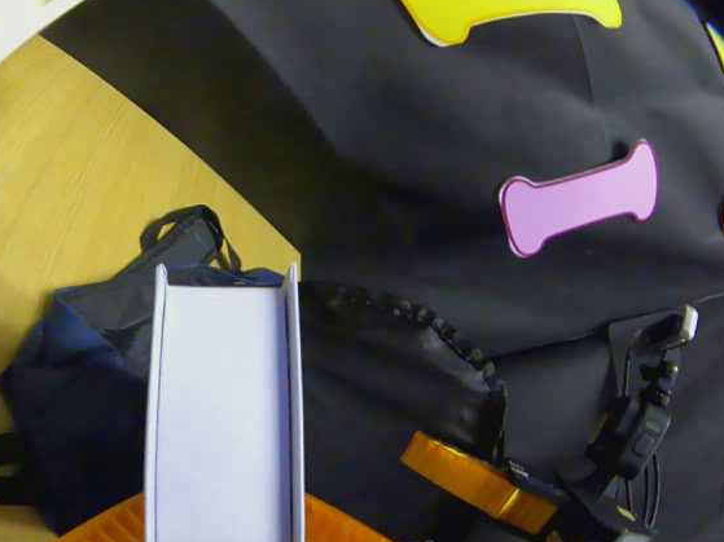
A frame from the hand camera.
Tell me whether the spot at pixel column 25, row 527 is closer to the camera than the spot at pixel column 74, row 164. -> Yes.
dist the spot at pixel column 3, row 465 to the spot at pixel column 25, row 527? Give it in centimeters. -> Roughly 7.4 cm.
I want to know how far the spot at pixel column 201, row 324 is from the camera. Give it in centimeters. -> Roughly 10.7 cm.
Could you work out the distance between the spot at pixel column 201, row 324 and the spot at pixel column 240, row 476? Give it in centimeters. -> Roughly 4.9 cm.
